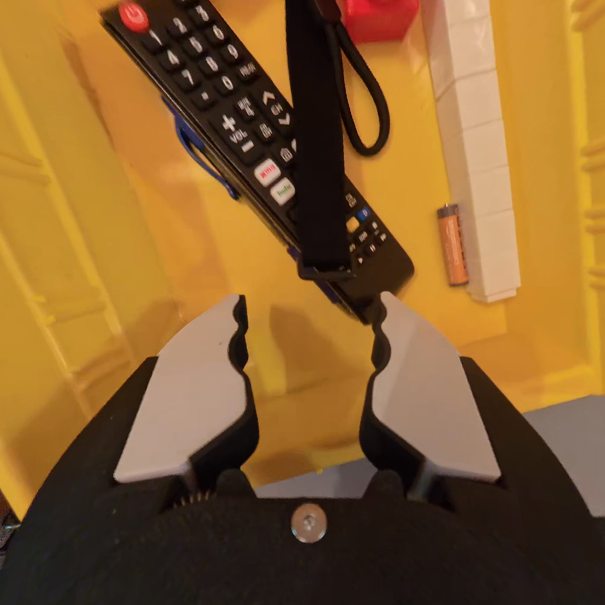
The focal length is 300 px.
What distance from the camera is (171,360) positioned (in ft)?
0.297

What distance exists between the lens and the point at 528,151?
5.28 inches

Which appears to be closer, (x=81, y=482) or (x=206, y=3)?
(x=81, y=482)

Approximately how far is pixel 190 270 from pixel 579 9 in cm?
18.8

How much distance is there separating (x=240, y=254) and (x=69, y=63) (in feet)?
0.350

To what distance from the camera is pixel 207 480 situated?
2.55 inches

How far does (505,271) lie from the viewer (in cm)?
15.0

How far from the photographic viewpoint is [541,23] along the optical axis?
0.383 ft

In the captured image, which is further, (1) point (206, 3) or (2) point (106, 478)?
(1) point (206, 3)

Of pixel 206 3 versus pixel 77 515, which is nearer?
pixel 77 515

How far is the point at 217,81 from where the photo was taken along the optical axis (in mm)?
130

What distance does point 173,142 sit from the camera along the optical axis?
0.514 ft

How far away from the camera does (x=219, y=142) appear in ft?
0.424

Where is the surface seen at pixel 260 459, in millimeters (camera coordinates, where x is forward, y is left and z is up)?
(132, 19, -72)

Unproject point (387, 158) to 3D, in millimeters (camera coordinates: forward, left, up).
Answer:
(159, -45, 74)

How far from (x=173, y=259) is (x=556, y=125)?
0.184 meters

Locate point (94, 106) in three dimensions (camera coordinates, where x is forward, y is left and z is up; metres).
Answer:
(0.150, 0.097, 0.091)

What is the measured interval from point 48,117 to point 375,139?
139 millimetres

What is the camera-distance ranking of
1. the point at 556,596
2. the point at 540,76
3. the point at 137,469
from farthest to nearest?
the point at 540,76
the point at 137,469
the point at 556,596

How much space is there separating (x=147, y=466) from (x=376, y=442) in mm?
51

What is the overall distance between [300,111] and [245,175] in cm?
3.7

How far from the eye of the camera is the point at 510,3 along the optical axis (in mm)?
127

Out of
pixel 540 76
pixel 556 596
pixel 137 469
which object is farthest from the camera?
pixel 540 76
